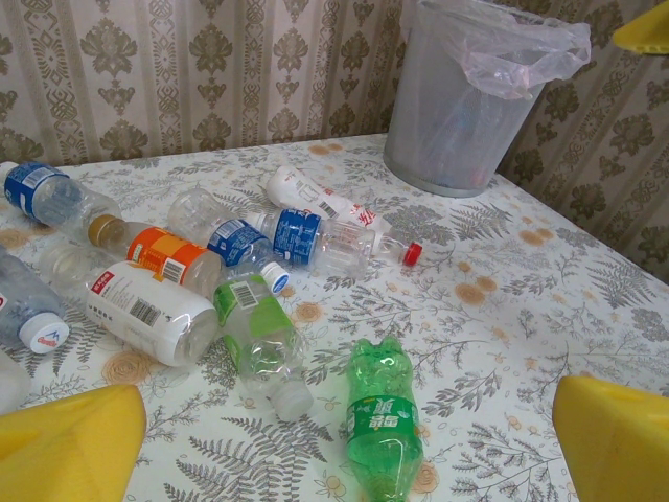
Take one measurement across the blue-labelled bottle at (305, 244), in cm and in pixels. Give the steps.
Real size ≈ 6.2 cm
Endpoints: (301, 264), (313, 214)
Size in the image = √((313 - 301)² + (264 - 214)²) = 51 px
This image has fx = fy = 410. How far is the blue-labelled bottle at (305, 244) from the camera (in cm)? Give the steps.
Depth = focal length · real size / size in the image = 410 · 6.2 / 51 = 49.8 cm
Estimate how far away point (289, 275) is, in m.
0.455
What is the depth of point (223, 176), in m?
0.645
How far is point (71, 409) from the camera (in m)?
0.079
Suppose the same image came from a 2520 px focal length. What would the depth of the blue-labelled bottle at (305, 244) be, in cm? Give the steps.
Depth = focal length · real size / size in the image = 2520 · 6.2 / 51 = 306.4 cm
